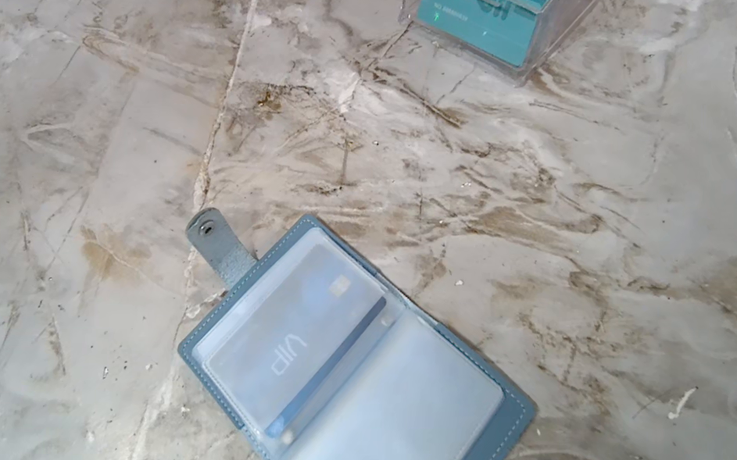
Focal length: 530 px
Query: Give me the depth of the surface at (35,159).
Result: Close to 37.3 cm.
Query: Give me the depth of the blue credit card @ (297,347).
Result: Close to 27.5 cm.
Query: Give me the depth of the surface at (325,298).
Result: Close to 28.5 cm.
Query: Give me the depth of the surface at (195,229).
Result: Close to 27.1 cm.
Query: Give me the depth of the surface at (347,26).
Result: Close to 39.0 cm.
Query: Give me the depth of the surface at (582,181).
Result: Close to 30.5 cm.
